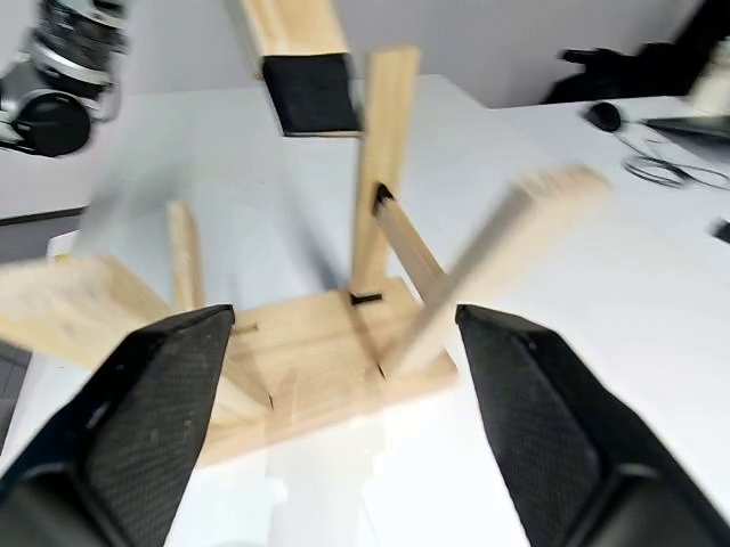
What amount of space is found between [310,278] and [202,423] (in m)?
0.331

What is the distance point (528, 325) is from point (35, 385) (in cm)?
41.9

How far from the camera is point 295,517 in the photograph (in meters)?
0.251

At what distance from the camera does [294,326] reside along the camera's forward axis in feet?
1.113

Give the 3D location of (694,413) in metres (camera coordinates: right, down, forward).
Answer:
(0.298, 0.106, 0.303)

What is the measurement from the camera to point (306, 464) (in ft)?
0.903

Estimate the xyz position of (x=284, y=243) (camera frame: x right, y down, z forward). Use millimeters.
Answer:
(-94, -64, 449)

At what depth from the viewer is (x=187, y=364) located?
0.077 metres

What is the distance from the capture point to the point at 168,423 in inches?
2.69

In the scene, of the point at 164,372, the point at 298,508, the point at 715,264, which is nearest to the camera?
the point at 164,372

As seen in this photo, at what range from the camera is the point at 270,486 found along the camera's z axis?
0.265m

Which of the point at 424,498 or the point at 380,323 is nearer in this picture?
the point at 424,498

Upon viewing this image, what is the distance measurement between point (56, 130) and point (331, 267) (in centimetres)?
28.9

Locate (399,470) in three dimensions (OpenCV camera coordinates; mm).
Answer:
(34, 139, 273)

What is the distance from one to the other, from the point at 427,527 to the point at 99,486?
0.254 meters

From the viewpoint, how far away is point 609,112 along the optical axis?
706mm

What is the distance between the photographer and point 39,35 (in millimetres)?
277

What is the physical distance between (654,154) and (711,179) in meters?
0.097

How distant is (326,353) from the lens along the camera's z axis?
318 mm

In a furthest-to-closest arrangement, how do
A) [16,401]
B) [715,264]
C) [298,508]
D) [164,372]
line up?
[715,264] → [16,401] → [298,508] → [164,372]

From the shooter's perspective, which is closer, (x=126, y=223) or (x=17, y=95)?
(x=17, y=95)

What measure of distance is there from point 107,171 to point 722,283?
868 millimetres
